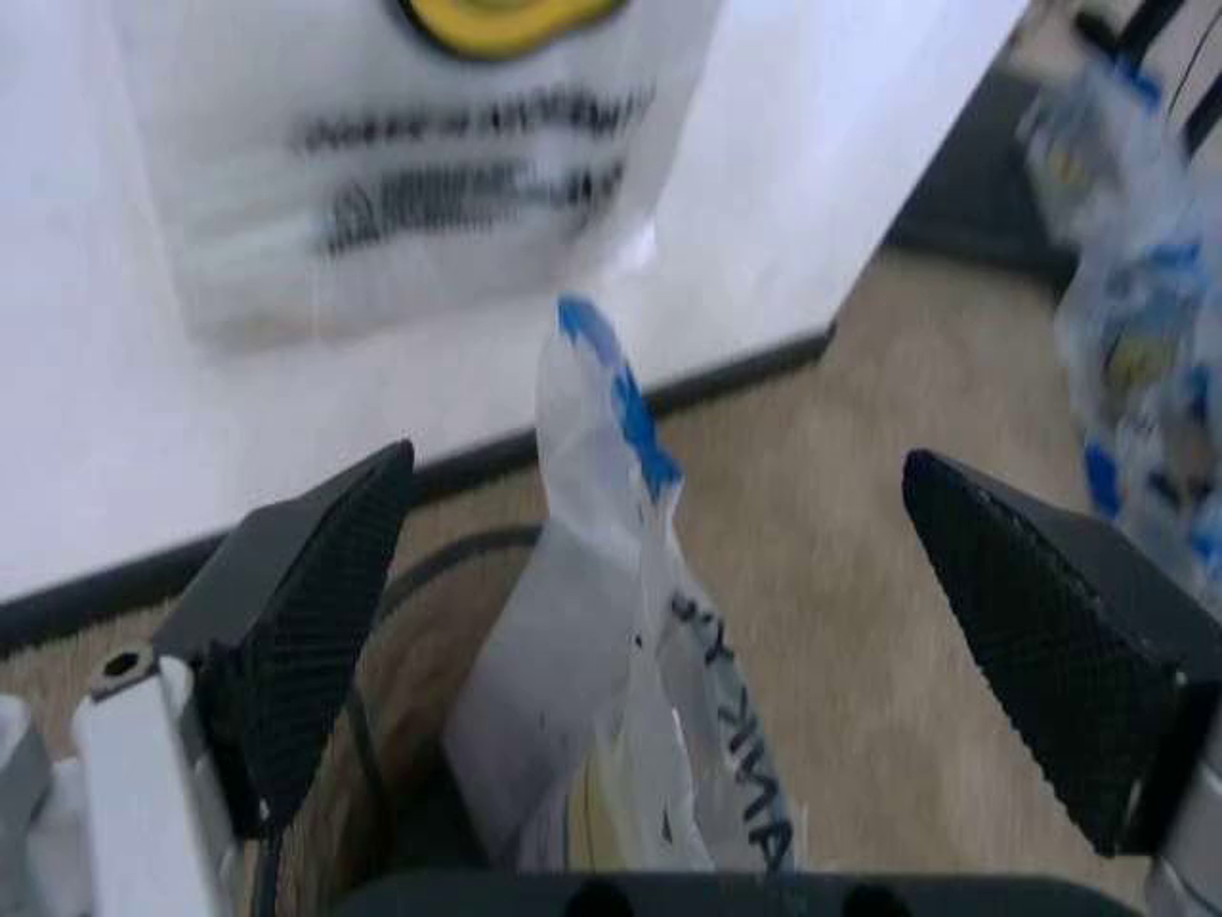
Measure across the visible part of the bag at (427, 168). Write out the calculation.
Physical size ≈ 30.1 cm
Endpoints: (147, 168), (669, 168)
Size in the image = 669 - 147 = 522 px
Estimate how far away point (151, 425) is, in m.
0.382
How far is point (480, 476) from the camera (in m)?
0.612
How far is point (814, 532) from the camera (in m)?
0.720
